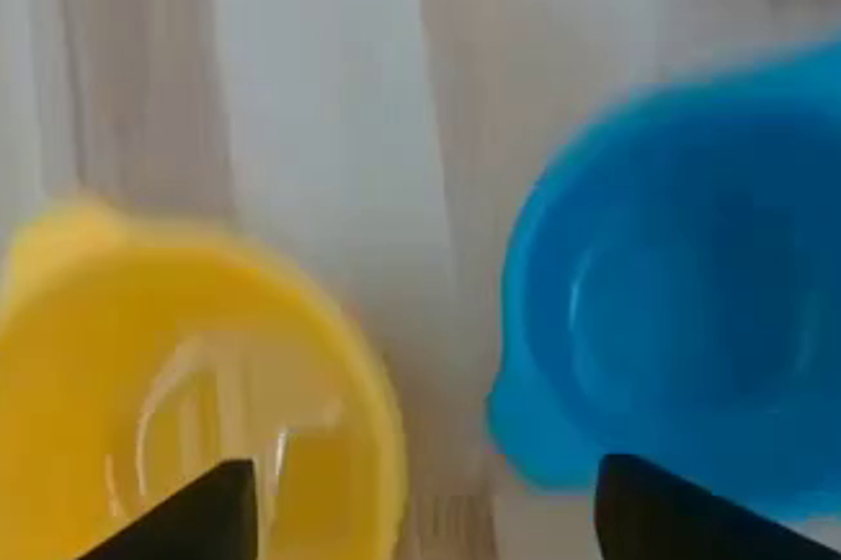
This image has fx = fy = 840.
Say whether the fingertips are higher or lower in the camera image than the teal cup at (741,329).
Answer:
The fingertips are lower in the camera image.
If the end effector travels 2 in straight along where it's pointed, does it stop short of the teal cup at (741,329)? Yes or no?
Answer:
No
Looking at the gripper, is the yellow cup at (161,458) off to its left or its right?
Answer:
I'd say left.
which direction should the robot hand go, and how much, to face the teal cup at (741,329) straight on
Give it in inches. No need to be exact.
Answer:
Move 2 in to the right and 0 in up.
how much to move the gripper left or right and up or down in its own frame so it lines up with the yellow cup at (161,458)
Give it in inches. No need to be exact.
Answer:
To center the yellow cup at (161,458) on the tool axis, the gripper moves 2 in to the left and 1 in down.
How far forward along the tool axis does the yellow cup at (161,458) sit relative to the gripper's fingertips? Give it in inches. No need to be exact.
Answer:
Approx. 2 in.
